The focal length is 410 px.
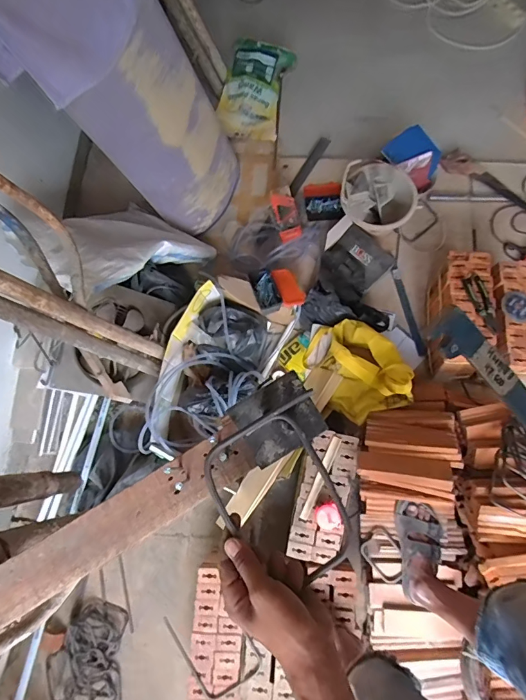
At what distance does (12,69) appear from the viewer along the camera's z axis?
88.8 centimetres

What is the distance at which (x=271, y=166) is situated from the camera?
1.58m

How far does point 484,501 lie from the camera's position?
1017 mm

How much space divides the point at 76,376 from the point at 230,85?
1.26m

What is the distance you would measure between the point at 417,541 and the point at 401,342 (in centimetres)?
65.2

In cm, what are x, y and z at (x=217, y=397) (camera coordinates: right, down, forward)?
(-13.3, 13.9, 120.0)

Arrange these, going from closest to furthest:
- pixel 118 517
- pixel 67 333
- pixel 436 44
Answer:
pixel 118 517 < pixel 67 333 < pixel 436 44

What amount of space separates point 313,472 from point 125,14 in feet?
4.03

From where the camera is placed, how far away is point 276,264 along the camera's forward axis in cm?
147.1

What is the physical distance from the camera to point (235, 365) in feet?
4.29

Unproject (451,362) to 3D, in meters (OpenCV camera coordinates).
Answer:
(0.600, 0.040, 1.320)

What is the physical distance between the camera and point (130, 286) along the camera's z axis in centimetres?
132.6

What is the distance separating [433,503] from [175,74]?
136.9 cm

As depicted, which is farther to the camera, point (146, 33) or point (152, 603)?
point (152, 603)

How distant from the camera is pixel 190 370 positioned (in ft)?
4.29

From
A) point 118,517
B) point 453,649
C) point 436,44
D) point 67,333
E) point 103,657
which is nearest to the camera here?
point 118,517

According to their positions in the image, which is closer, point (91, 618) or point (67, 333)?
point (67, 333)

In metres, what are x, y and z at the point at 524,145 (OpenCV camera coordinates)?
(1.017, -0.797, 1.609)

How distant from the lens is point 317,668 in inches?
13.24

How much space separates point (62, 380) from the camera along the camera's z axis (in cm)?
121.6

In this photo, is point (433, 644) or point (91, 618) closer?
point (433, 644)

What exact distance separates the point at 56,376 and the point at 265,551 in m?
0.83

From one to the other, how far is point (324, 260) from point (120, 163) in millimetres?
723
